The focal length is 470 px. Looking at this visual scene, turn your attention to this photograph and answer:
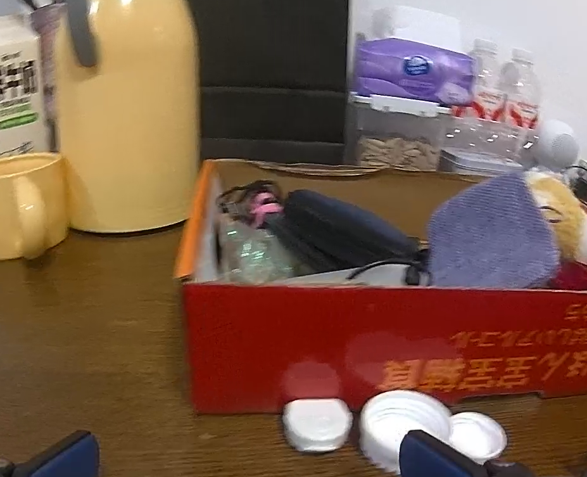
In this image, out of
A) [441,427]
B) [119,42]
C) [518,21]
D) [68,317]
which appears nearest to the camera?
[441,427]

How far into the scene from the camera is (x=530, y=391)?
22.5 centimetres

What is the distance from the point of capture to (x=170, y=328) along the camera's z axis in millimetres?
276

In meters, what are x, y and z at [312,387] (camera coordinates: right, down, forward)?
(0.009, 0.066, 0.203)

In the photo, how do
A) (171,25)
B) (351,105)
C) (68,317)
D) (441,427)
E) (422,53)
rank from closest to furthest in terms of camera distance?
1. (441,427)
2. (68,317)
3. (171,25)
4. (422,53)
5. (351,105)

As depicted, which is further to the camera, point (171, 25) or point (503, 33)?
point (503, 33)

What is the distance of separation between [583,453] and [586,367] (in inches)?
2.01

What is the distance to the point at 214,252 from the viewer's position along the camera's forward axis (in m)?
0.266

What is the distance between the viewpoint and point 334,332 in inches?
7.54

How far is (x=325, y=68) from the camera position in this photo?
1.719ft

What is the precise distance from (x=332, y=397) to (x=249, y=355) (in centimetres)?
4.6

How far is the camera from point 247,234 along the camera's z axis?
1.003 feet

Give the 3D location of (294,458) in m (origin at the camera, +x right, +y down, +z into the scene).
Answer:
(0.002, 0.093, 0.185)

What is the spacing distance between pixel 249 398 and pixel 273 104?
403mm

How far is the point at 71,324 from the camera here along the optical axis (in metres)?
0.273

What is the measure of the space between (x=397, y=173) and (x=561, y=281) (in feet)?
0.580

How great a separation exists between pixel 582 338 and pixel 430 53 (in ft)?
1.290

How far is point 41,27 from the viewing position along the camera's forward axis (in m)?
0.448

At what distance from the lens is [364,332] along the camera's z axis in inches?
7.60

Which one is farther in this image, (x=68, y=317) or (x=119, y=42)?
(x=119, y=42)

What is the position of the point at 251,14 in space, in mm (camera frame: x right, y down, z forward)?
(-43, -260, 500)

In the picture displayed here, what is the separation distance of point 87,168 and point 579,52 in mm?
758

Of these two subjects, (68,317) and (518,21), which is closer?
(68,317)
